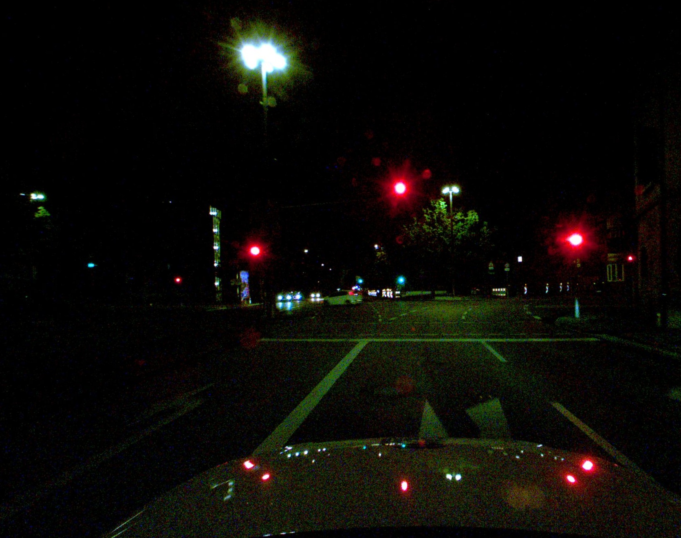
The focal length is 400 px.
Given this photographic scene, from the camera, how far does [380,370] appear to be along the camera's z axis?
734 centimetres

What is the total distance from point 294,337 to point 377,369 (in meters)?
6.08

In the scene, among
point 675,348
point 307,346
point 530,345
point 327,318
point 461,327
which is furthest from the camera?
point 327,318

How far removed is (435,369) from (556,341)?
16.0 feet

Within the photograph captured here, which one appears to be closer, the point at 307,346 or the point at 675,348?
the point at 675,348

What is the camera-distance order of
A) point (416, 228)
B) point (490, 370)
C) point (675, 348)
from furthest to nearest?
point (416, 228) > point (675, 348) > point (490, 370)

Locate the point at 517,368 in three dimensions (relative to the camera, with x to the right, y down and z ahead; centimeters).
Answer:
(323, 179, 674)

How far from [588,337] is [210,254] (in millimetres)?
76279

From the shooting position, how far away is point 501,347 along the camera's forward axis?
9.23m

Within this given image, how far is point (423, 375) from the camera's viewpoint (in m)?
6.69

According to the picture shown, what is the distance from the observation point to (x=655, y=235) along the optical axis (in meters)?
11.5

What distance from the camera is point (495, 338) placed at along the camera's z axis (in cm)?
1087

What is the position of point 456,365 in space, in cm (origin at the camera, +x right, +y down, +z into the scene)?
(224, 184, 731)

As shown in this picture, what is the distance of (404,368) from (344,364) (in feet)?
4.34

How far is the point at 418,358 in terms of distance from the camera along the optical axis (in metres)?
8.26

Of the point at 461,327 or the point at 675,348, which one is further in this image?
the point at 461,327

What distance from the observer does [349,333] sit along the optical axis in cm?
1356

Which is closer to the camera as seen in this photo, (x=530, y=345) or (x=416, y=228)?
(x=530, y=345)

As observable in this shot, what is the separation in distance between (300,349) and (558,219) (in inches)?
467

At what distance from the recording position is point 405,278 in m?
65.9

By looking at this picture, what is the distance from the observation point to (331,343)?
36.7 feet

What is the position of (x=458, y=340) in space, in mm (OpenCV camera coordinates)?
(3314, 1986, 10651)

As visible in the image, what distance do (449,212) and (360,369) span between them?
4585cm
